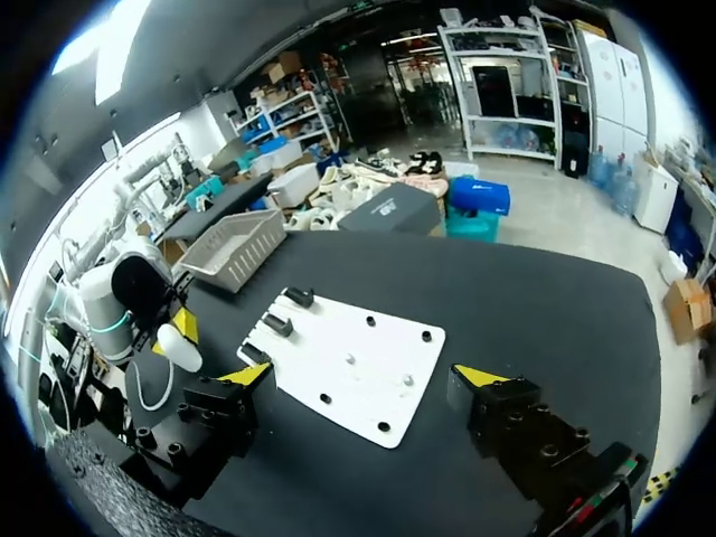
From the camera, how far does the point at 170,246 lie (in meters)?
2.366

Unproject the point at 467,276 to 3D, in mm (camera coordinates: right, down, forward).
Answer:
(159, -6, 337)

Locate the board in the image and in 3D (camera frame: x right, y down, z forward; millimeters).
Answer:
(354, 364), at (-11, 105, 286)

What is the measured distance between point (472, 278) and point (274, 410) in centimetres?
34.5

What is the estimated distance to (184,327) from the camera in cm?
18.3

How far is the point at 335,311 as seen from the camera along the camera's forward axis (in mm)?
356

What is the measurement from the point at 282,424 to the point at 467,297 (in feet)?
1.008

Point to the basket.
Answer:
(234, 246)

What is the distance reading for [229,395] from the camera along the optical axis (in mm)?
66

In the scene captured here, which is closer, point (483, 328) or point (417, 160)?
point (483, 328)

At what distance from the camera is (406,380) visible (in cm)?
24.2

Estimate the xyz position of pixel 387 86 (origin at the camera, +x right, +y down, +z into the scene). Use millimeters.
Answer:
(439, -3484, 3153)

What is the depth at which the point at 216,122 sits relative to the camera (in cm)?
330.7

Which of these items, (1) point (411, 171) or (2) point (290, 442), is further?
(1) point (411, 171)

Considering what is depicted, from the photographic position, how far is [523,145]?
201.8 centimetres

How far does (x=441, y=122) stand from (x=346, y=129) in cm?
164.4

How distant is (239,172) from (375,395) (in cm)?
381.0

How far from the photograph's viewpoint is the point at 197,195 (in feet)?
5.387

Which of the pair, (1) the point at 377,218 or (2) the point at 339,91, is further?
(2) the point at 339,91
